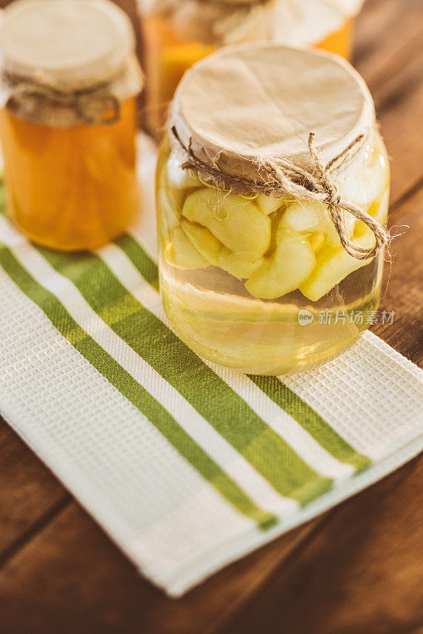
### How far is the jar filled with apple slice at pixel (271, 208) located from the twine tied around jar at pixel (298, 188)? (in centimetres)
~1.8 centimetres

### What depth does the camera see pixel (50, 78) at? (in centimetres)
~52.6 centimetres

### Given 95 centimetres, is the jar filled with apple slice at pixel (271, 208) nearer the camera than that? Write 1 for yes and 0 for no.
1

